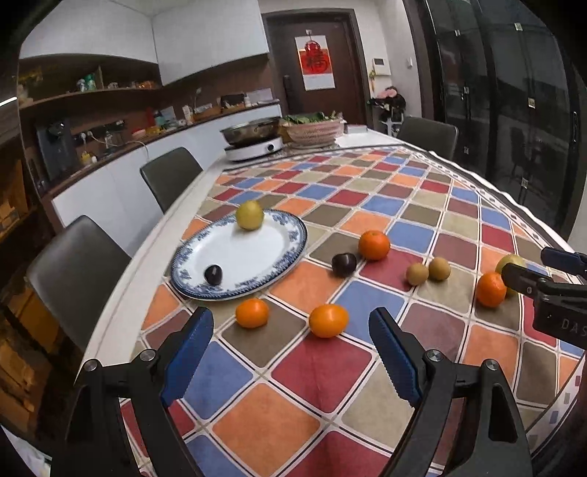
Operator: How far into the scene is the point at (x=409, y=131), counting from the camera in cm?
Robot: It's roughly 79.8cm from the lens.
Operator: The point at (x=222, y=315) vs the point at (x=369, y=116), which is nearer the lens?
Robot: The nearer one is the point at (x=222, y=315).
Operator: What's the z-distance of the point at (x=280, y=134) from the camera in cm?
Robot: That's 87.5cm.
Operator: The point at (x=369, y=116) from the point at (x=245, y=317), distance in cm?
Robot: ~250.0cm
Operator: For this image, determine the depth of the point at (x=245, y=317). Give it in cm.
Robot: Close to 21.2cm.
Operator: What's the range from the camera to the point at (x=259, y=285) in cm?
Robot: Approximately 25.6cm.
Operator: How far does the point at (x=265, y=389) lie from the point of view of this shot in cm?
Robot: Maybe 16.8cm.
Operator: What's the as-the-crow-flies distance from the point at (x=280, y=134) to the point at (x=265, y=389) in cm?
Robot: Around 93.5cm.
